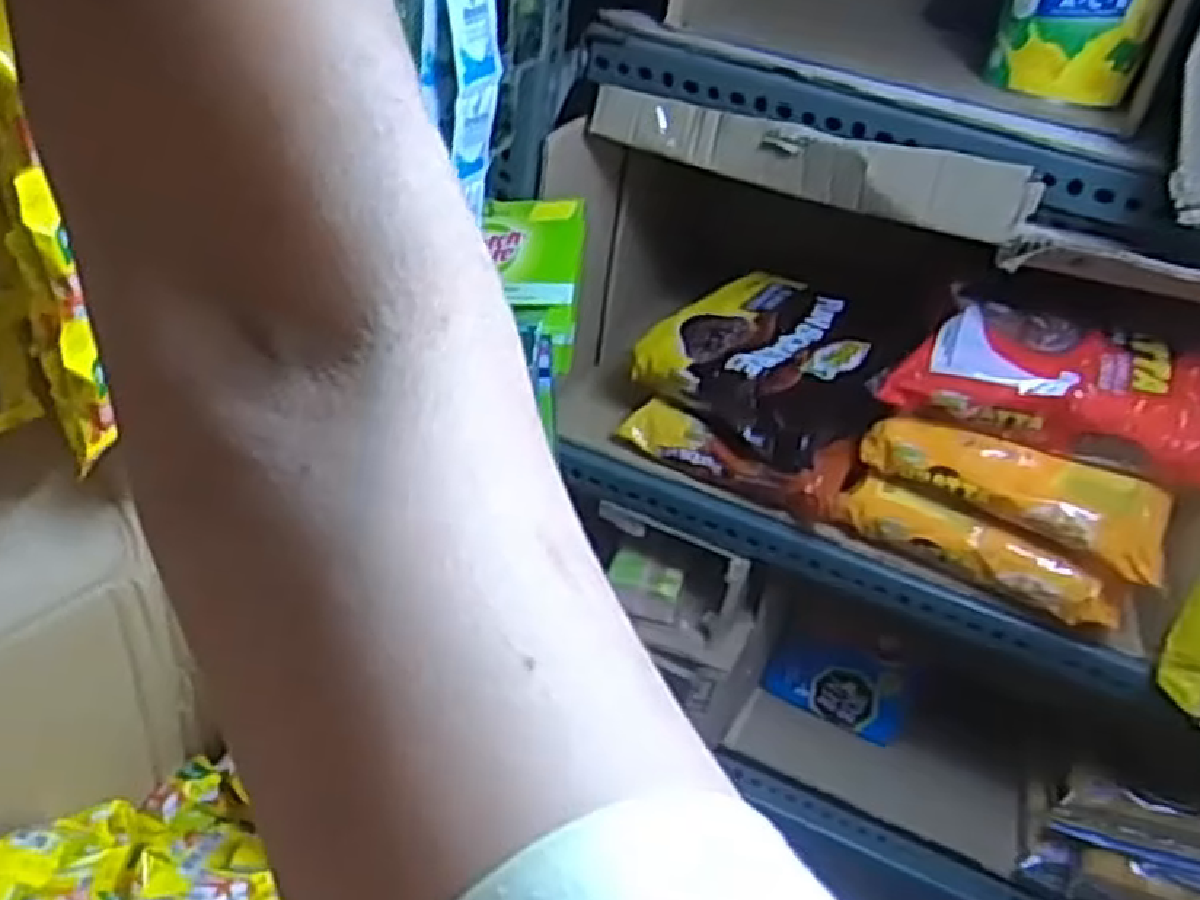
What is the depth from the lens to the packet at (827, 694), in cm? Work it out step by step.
Opposite edges: (773, 651), (907, 714)
Actual size parallel to the image plane ≈ 16.2 cm
Size in pixels = √((907 - 773)² + (714 - 651)²) = 148 px
Focal length ≈ 1090 px
Depth = focal length × actual size / size in pixels = 1090 × 16.2 / 148 = 119.3 cm
